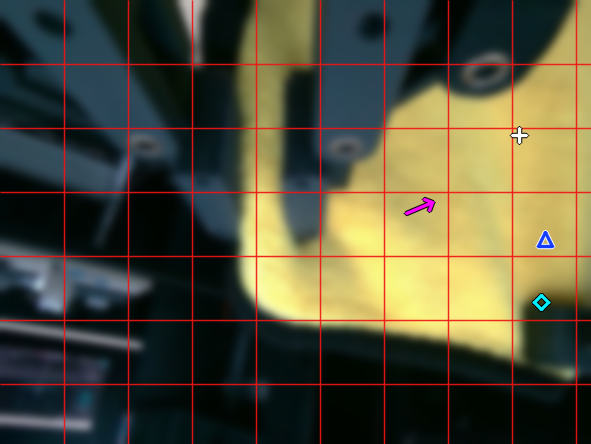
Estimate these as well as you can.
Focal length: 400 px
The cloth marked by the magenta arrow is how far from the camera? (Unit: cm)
14.8
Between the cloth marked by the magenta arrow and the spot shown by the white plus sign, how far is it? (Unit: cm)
5.2
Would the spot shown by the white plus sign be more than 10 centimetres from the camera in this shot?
yes
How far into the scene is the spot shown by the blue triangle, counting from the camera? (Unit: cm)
15.9
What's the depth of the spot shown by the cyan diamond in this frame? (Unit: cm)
15.6
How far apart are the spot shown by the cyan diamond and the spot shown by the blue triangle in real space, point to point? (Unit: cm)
2.5
